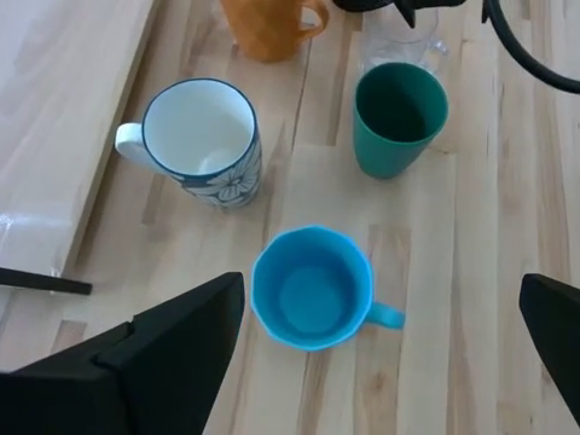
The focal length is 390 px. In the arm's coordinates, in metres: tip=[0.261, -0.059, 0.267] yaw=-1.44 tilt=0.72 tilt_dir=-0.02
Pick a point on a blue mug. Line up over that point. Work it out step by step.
Blue mug: pixel (312, 290)
Going straight down, the gripper lands at: (333, 336)
Gap right in the picture ≈ -0.013 m
Gap up in the picture ≈ 0.048 m
Picture right, in the arm's axes = (cos(yaw), sin(yaw)) = (cos(-1.44), sin(-1.44)) = (0.130, -0.991)
Picture up, in the arm's axes = (-sin(yaw), cos(yaw)) = (0.991, 0.130)
Move = gap right × picture right + gap up × picture up = -0.013 × (0.130, -0.991) + 0.048 × (0.991, 0.130) = (0.046, 0.019) m
Target = tip + move = (0.261, -0.059) + (0.046, 0.019) = (0.307, -0.040) m
Distance to move = √(0.046² + 0.019²) = 0.050 m
Lined up already (within 0.02 m)? 0.050 ≥ 0.02, so no
